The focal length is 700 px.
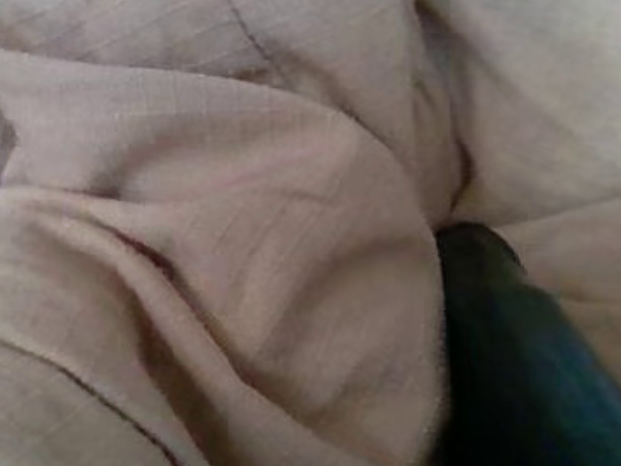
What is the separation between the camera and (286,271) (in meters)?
0.065

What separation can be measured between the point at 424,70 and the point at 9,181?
1.93 inches

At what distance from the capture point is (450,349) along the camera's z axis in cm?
7.1

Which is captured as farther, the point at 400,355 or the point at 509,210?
the point at 509,210

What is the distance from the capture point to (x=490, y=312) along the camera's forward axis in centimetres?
7.0

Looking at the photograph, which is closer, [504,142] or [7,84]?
[7,84]

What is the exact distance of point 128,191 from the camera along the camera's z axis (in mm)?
71

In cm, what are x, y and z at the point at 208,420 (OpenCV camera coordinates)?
(-0.9, 1.6, 5.9)

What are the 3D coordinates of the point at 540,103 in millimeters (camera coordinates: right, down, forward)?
(29, -16, 91)

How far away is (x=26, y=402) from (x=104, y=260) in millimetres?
16

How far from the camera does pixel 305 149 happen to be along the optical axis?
6.8 centimetres

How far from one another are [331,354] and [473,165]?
42 millimetres

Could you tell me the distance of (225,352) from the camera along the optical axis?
63 mm

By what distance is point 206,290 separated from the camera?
64 mm

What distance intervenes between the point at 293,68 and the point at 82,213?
2.6 cm

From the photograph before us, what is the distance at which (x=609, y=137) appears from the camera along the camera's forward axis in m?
0.092

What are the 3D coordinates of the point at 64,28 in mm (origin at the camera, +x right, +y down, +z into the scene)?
(-26, -21, 71)

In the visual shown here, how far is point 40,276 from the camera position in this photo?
0.060 metres

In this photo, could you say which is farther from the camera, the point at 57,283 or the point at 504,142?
the point at 504,142

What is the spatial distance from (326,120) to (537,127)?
3.6 cm

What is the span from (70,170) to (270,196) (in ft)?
0.070
